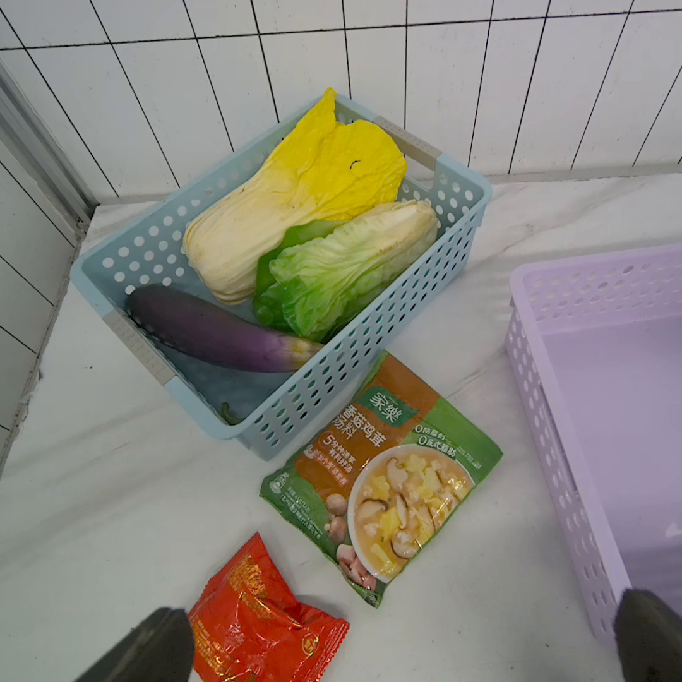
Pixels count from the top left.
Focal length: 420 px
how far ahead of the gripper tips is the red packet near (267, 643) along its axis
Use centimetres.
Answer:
11.0 cm.
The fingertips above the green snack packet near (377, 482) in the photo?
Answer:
No.
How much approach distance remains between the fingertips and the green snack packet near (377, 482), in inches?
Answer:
7.6 in.
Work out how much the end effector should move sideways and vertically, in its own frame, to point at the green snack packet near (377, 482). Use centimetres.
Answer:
Left 0.1 cm and down 12.3 cm.
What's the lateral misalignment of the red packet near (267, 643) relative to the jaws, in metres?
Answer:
Left 0.072 m.
